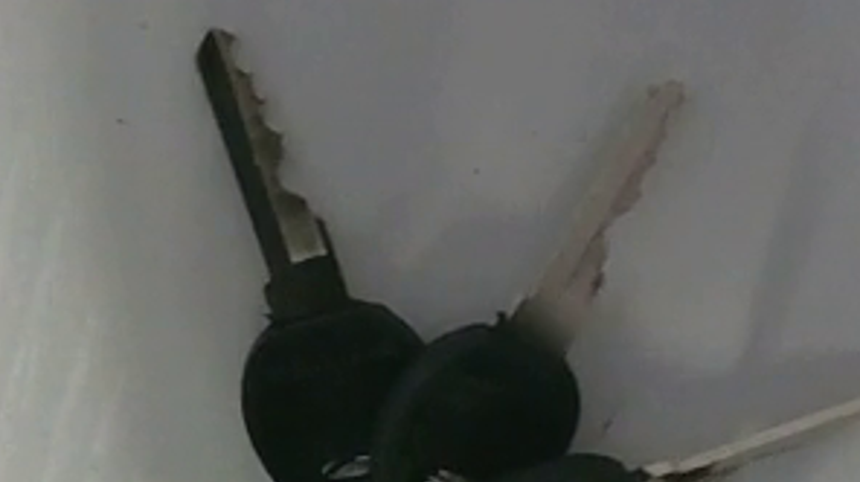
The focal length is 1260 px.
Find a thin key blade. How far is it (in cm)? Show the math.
Location: (553, 309)
Opposite edges: (537, 336), (677, 85)
Span in the image = √((677 - 537)² + (336 - 85)²) = 287 px
Real span ≈ 3.1 cm
Distance = focal length × real span / span in the image = 1260 × 3.1 / 287 = 13.6 cm
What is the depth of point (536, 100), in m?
0.132
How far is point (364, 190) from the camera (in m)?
0.137
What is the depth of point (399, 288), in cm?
14.1
